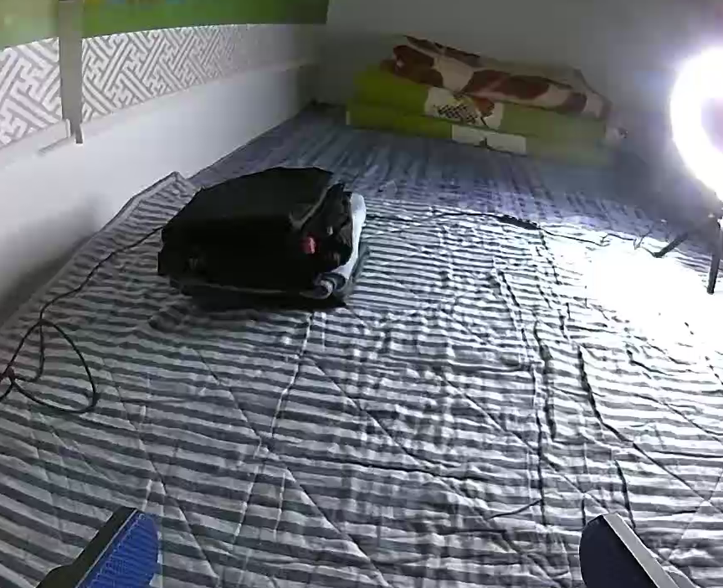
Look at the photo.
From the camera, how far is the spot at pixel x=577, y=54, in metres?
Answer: I'd estimate 1.949 metres.
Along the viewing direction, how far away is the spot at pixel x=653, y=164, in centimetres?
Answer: 177.4 centimetres from the camera.
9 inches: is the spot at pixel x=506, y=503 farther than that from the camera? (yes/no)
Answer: yes
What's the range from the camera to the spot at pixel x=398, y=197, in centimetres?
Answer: Depth: 122.3 centimetres.
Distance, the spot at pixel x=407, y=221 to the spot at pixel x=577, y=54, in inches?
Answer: ~60.2 inches
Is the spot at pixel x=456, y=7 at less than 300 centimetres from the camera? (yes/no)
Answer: yes
